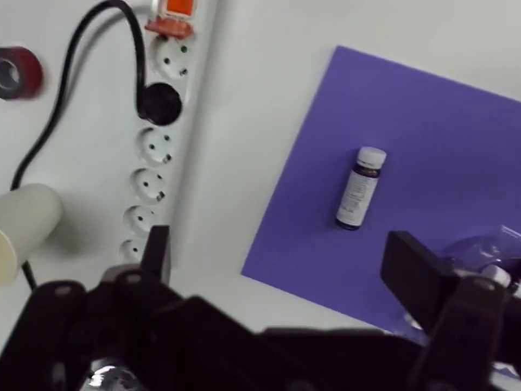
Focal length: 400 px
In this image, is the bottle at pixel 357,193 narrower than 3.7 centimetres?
Yes
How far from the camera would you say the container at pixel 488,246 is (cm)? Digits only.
38
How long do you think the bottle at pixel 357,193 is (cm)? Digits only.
8
